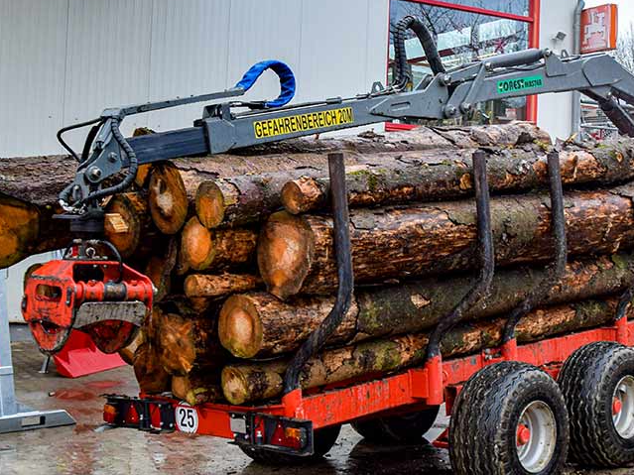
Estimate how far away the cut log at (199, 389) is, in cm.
570.3
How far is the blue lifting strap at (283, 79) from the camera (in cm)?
633.2
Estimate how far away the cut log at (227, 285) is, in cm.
541.4
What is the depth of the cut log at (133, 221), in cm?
550.0
